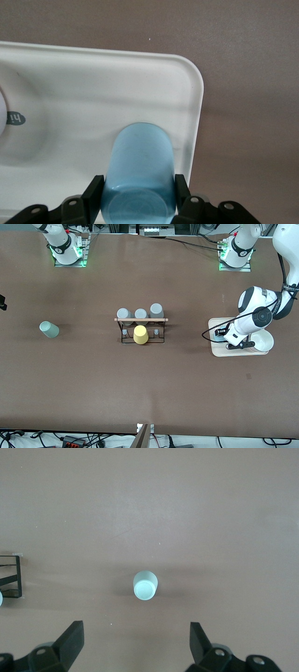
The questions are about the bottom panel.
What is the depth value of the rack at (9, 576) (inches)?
Approx. 20.2 in.
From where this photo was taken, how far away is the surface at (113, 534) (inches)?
Approx. 21.2 in.
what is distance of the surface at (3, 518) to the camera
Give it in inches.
Approx. 20.9 in.
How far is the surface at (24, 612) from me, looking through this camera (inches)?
Approx. 22.5 in.
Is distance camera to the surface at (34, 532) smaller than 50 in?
Yes.
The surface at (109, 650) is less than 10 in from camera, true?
No.
